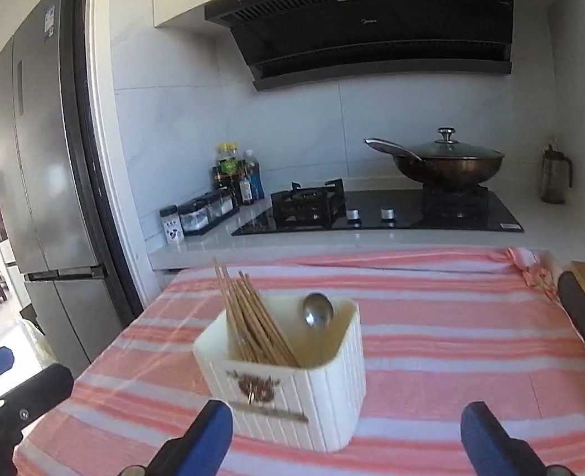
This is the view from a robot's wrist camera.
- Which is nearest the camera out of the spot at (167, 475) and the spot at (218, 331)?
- The spot at (167, 475) is in front.
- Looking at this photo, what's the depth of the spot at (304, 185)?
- Approximately 52.4 inches.
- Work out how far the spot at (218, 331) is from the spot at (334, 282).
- They're about 13.3 inches apart.
